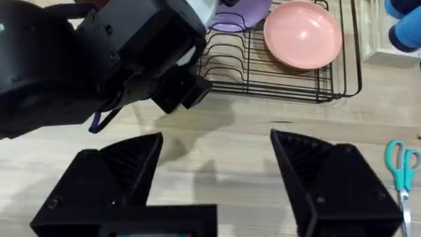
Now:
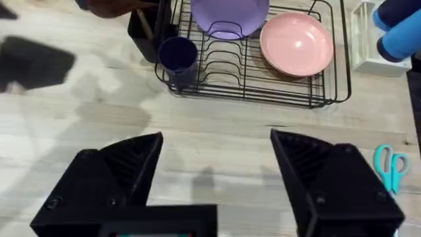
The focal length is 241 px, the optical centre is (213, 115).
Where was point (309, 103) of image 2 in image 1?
[316, 97]
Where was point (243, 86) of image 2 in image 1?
[247, 81]
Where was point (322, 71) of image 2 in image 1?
[330, 63]
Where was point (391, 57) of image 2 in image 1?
[404, 47]
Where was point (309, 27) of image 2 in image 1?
[316, 17]
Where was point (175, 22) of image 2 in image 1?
hidden
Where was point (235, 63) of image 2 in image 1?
[237, 57]
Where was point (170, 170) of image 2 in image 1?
[172, 169]
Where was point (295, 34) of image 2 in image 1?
[301, 24]
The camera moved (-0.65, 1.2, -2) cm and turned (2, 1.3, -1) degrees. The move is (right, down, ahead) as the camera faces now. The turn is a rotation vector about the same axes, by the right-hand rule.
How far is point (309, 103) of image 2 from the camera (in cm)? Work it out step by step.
In image 1: (316, 97)
Lens distortion: small
With the camera's turn undone = (316, 97) rotated by (-2, -1.3, 1) degrees = (310, 107)
Disparity in y = 107 - 103 = 4 px, too small to triangulate
Depth by eye ≈ 56.1 cm
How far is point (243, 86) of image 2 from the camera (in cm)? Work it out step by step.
In image 1: (247, 81)
Lens distortion: small
With the camera's turn undone = (247, 81) rotated by (-2, -1.3, 1) degrees = (242, 90)
Disparity in y = 90 - 86 = 4 px, too small to triangulate
Depth by eye ≈ 56.7 cm
